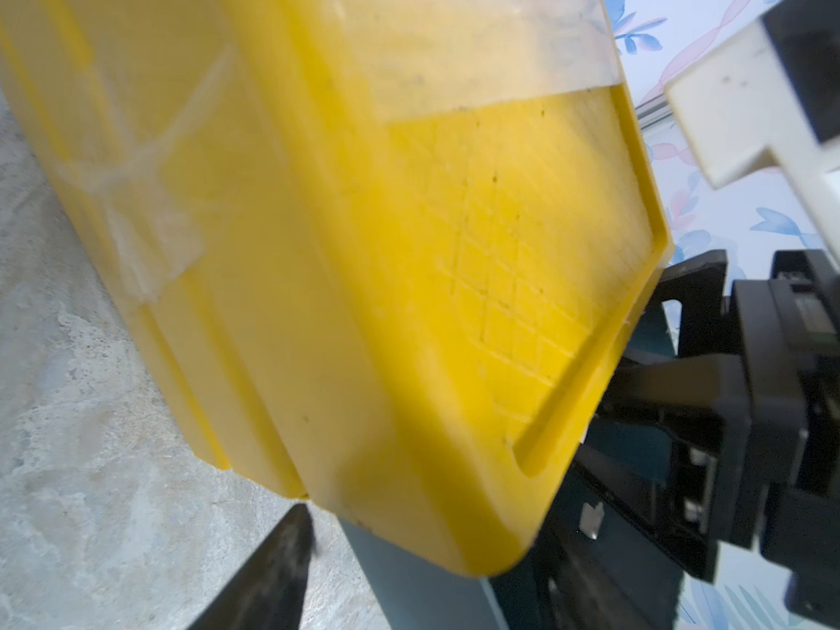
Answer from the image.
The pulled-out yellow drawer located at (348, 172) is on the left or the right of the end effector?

Left

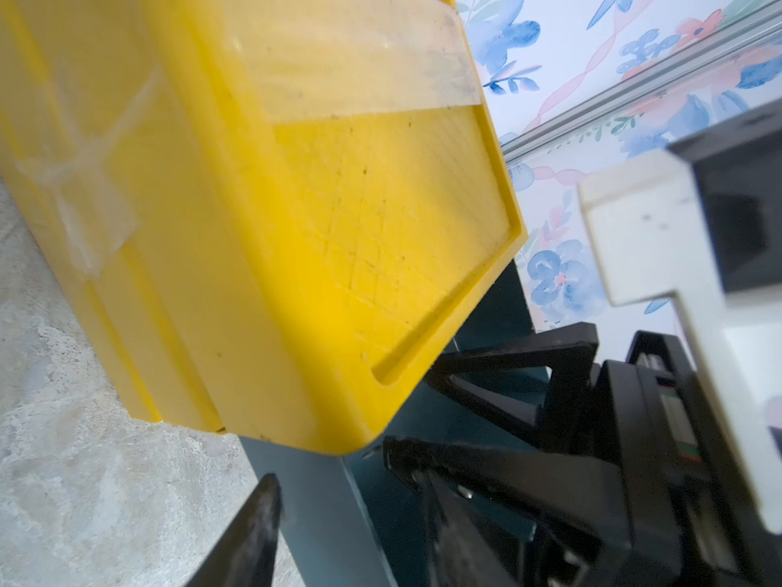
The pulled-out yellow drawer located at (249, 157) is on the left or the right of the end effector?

Left

